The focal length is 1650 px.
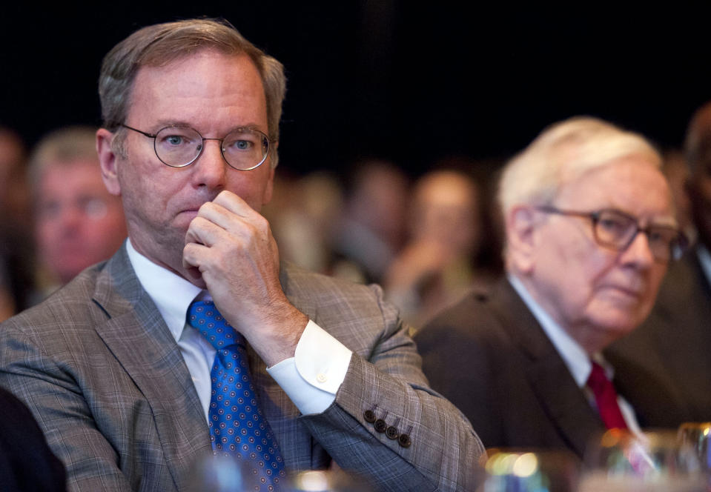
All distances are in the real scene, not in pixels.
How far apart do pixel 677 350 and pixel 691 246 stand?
665 millimetres

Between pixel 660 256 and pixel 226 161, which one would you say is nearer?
pixel 226 161

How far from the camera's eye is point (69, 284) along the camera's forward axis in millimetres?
3414

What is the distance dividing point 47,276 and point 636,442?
482 cm

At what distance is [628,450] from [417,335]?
2.17 metres

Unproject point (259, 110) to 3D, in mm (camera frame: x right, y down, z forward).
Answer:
(-201, -284, 3479)

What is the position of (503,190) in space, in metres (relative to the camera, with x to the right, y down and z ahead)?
(0.45, -0.17, 5.07)

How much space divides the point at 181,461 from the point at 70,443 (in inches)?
11.0

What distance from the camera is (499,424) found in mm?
4094

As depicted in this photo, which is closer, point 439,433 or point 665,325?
point 439,433

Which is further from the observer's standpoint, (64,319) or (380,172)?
(380,172)

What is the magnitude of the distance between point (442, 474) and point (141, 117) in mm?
932

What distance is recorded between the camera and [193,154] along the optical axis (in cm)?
329

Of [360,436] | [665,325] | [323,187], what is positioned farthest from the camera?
[323,187]

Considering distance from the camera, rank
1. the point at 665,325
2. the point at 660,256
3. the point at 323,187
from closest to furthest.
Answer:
1. the point at 660,256
2. the point at 665,325
3. the point at 323,187

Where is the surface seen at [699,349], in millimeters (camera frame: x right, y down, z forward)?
(1198, 360, 5762)

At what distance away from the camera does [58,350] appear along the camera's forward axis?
2996 mm

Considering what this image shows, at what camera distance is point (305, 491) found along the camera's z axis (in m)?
1.77

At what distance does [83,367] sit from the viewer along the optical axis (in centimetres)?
298

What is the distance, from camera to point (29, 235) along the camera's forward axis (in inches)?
289

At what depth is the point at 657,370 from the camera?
5172 millimetres

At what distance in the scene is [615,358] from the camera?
16.7ft

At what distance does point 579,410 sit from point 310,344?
1.46m
